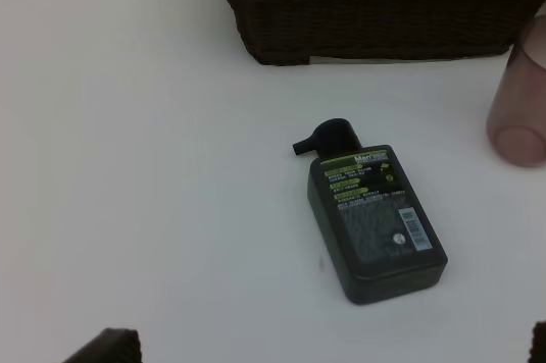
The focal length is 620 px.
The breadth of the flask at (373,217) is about 6.8 centimetres.
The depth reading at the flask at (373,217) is 39.7 centimetres.
